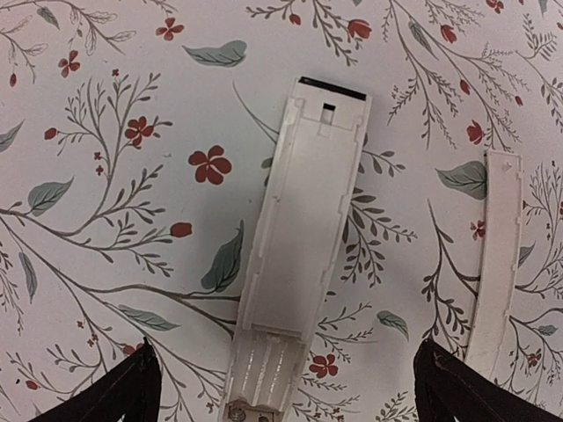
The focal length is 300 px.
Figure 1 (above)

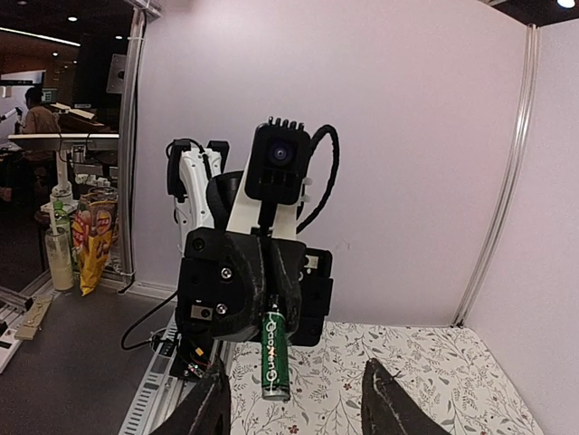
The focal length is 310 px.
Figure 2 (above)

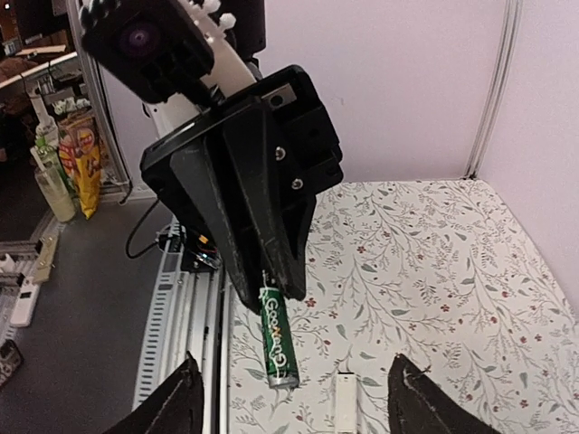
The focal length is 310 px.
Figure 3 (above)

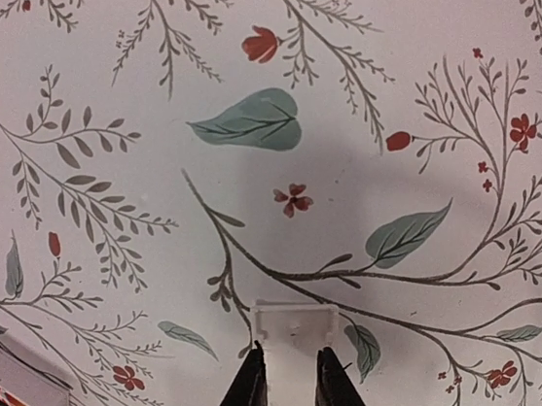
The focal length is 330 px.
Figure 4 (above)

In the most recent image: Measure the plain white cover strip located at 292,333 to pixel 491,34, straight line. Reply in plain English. It's about 128 mm.
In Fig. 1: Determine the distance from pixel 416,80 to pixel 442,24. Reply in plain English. ~44 mm
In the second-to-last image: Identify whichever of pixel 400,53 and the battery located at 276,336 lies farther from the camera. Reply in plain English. Pixel 400,53 is farther.
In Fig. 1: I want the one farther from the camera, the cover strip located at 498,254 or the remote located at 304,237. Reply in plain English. The cover strip is further away.
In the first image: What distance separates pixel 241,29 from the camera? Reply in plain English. 116 mm or so.
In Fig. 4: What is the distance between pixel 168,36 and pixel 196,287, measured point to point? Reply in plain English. About 84 mm, straight-line.
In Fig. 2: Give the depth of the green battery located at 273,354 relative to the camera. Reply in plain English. I'd estimate 106 mm.
